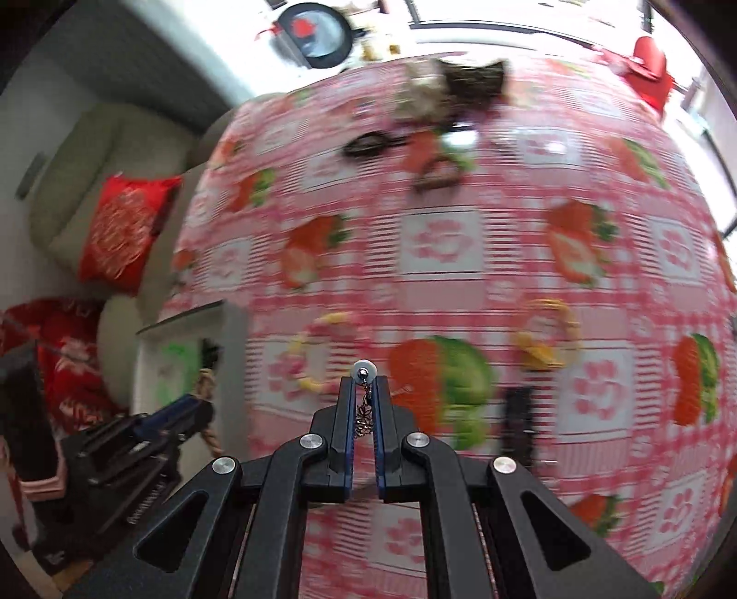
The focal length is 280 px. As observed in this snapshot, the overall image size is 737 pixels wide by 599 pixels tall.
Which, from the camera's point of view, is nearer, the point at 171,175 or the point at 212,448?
the point at 212,448

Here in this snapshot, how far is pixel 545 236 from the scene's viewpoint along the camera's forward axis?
0.196 meters

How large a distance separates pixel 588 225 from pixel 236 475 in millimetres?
289

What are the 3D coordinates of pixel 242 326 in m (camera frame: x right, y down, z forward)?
(-0.121, 0.013, 0.272)

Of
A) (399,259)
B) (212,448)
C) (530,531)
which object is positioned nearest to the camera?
(530,531)

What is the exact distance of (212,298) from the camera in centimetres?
32.2

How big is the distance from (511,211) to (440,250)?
0.077 m

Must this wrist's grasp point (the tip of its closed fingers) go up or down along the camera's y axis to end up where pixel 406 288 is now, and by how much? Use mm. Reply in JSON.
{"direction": "up", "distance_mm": 58}

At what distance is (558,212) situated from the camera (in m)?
0.195

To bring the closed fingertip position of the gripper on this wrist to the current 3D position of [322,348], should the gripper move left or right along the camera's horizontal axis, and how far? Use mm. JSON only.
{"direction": "left", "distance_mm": 34}

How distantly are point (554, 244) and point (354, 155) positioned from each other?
0.781ft

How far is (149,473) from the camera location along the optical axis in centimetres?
10.1

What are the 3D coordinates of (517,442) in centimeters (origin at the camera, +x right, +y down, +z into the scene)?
(10.6, 8.6, 15.7)

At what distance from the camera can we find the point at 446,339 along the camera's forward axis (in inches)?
8.06

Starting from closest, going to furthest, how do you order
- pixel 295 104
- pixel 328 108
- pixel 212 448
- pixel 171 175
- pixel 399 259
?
1. pixel 212 448
2. pixel 399 259
3. pixel 328 108
4. pixel 295 104
5. pixel 171 175

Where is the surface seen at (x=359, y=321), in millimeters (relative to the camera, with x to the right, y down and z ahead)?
(-1, 6, 236)

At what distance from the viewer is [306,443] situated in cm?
7.6

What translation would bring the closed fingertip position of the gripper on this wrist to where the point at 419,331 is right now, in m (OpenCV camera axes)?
(0.044, -0.024, 0.085)

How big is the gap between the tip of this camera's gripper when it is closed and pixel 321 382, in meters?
0.110

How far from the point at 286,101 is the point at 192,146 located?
73.6cm

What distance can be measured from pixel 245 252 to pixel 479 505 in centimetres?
34.0

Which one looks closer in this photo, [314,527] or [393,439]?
[393,439]

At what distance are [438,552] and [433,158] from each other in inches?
11.44

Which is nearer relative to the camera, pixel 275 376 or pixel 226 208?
pixel 275 376

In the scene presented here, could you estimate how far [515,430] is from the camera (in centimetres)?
16.2

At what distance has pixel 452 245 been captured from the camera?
0.225 meters

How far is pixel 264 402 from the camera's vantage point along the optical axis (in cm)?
24.7
